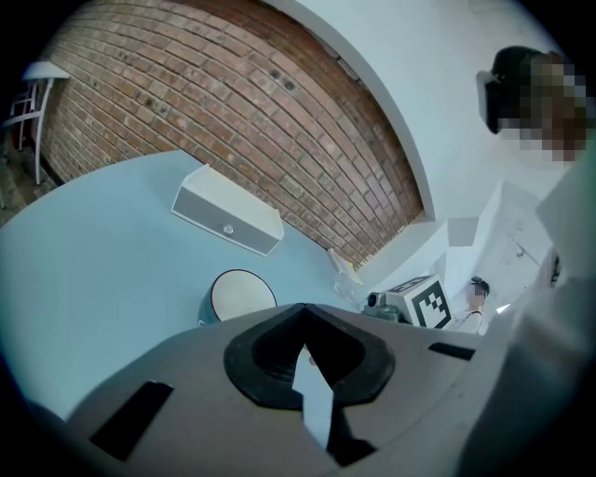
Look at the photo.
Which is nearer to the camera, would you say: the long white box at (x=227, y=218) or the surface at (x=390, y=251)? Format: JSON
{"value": "long white box at (x=227, y=218)"}
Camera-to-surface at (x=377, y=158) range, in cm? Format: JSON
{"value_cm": 56.9}
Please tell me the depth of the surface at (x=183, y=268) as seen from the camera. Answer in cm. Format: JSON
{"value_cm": 18.0}
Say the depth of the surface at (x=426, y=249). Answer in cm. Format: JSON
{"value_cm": 74.7}
